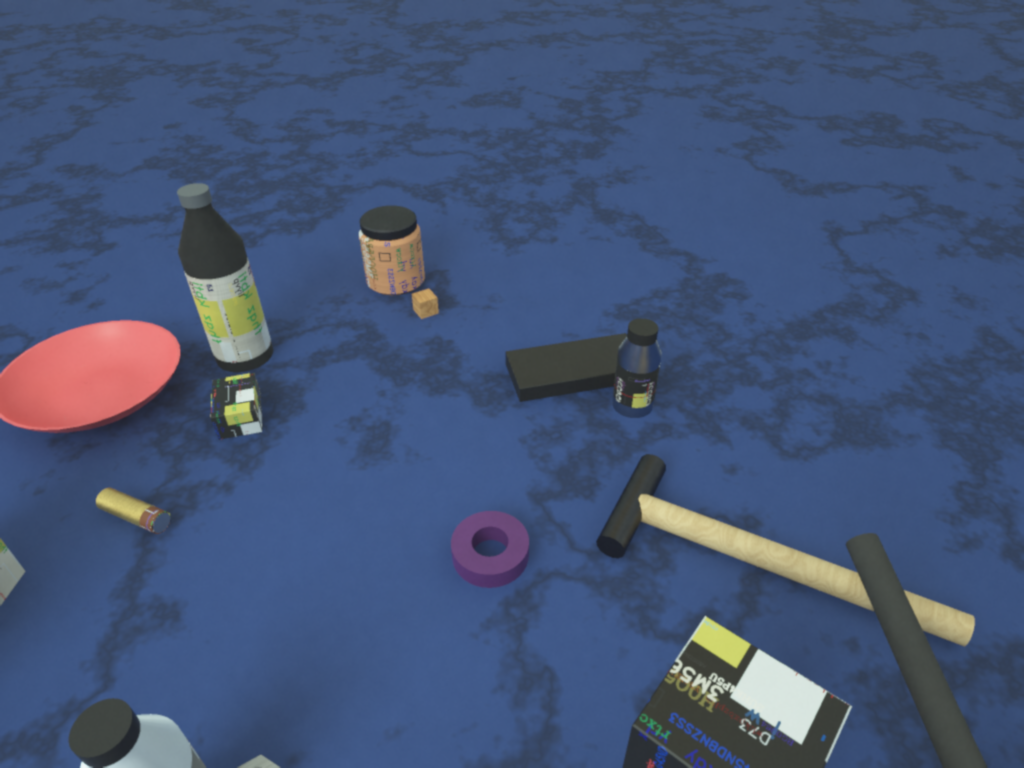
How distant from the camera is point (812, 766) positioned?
0.295 metres

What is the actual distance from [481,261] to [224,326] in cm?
37.3

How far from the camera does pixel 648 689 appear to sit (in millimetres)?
531

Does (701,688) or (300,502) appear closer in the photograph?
(701,688)

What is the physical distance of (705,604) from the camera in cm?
58.6

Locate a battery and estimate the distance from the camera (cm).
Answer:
(133, 510), 64.0 cm

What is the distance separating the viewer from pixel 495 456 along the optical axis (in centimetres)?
71.6

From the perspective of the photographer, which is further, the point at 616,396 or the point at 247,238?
the point at 247,238

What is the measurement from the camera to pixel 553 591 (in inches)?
23.46

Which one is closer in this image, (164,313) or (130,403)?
(130,403)

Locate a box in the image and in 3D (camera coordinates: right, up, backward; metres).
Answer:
(236,406), at (-0.283, -0.023, -0.728)

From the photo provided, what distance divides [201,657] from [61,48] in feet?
6.314

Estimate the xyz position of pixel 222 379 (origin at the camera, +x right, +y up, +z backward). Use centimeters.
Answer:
(-31.0, 0.5, -76.1)

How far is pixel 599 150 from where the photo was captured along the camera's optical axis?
131.1 cm

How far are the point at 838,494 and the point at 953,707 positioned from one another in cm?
27.9

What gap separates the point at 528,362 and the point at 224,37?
64.76 inches

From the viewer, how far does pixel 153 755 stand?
0.381m

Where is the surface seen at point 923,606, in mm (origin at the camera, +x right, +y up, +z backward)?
(322, -174, -555)

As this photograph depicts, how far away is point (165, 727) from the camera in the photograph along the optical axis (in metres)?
0.399
